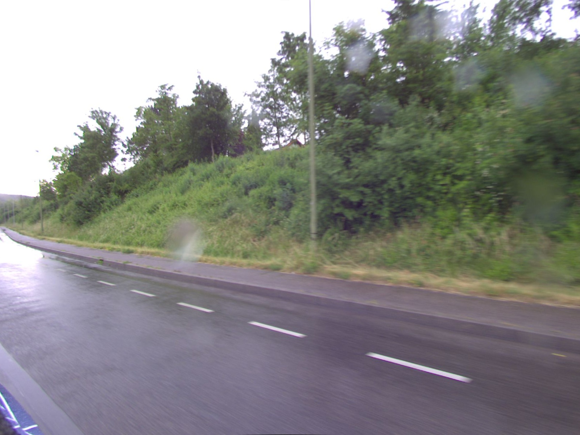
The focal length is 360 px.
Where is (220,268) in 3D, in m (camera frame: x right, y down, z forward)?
(-2.06, 1.47, 10.81)

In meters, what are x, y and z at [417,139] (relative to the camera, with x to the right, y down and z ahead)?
(3.41, -2.05, 9.73)

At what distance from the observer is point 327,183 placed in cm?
992

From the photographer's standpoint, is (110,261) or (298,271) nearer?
(298,271)

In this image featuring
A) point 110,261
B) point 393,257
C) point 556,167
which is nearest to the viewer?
point 556,167

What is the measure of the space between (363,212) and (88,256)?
11.5m

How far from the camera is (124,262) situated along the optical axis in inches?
475

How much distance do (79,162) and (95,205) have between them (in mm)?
15926

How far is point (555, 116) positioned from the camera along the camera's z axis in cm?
733

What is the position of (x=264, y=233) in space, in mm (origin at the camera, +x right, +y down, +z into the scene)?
(-968, 596, 13659)

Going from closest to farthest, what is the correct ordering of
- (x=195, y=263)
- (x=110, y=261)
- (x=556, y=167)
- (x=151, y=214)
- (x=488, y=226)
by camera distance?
(x=556, y=167) → (x=488, y=226) → (x=195, y=263) → (x=110, y=261) → (x=151, y=214)

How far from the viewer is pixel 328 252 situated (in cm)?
1007

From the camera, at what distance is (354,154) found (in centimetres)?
1105

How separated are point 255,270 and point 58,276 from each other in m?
5.82

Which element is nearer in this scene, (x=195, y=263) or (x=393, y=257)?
(x=393, y=257)

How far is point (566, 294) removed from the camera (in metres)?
5.76

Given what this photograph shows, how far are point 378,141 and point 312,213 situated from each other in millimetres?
2980

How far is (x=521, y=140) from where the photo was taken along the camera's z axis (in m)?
8.61

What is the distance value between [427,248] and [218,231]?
8.76 meters

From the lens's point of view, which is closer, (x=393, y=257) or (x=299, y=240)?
(x=393, y=257)

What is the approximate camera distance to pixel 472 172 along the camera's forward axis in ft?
27.9

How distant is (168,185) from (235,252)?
17.2 metres

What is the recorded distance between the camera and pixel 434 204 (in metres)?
9.13
